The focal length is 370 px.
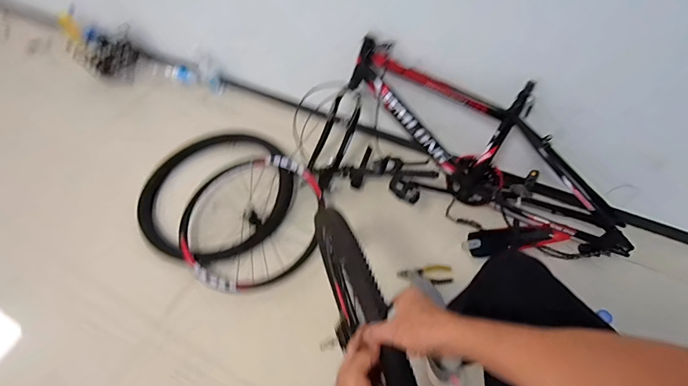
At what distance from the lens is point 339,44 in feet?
3.909

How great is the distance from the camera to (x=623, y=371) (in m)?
0.308

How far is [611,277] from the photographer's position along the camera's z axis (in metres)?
1.078

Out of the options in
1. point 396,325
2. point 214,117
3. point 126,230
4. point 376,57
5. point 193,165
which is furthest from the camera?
point 214,117

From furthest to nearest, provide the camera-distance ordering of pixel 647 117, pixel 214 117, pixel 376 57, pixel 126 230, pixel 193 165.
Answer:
pixel 214 117, pixel 193 165, pixel 126 230, pixel 376 57, pixel 647 117

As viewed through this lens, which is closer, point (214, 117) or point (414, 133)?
point (414, 133)

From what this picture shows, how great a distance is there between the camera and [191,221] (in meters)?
1.220

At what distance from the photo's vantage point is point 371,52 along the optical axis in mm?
1077

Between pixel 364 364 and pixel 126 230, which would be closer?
pixel 364 364

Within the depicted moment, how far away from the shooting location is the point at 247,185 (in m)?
1.226

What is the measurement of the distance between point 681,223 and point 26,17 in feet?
10.069

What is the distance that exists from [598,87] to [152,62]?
1.730m

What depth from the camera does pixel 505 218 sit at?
1147 millimetres

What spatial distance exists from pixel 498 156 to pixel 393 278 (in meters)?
0.533

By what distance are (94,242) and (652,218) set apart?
1.740m

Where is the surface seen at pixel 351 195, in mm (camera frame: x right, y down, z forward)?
(24, 10, 1266)

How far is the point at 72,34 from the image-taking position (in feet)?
6.081

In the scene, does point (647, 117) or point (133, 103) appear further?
point (133, 103)

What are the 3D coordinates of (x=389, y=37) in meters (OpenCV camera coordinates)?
(0.133, -0.450, 1.083)

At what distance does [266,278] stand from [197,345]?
0.249 m

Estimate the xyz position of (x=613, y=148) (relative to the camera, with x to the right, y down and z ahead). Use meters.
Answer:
(0.720, -0.118, 1.000)

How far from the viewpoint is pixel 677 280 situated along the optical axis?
3.535 feet

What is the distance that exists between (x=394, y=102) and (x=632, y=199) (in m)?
0.780
